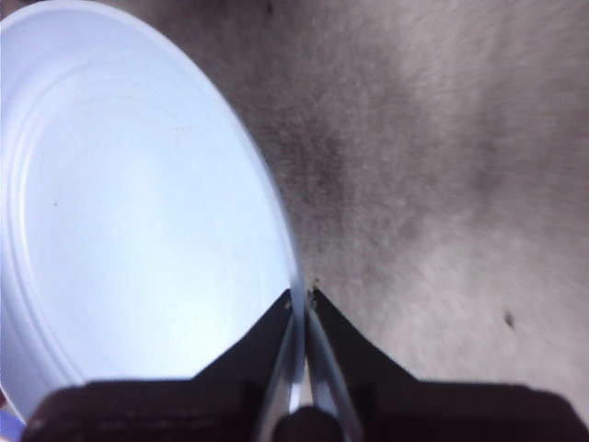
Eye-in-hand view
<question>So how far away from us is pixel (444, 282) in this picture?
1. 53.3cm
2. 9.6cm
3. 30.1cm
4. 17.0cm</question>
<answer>4. 17.0cm</answer>
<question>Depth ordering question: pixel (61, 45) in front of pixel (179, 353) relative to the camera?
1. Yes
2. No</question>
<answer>1. Yes</answer>
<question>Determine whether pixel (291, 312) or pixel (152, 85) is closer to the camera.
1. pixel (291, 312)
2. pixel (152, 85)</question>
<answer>1. pixel (291, 312)</answer>
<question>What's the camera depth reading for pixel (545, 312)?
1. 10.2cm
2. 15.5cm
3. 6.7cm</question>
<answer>2. 15.5cm</answer>
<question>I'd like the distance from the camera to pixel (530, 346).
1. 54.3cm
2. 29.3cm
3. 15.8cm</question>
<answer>3. 15.8cm</answer>
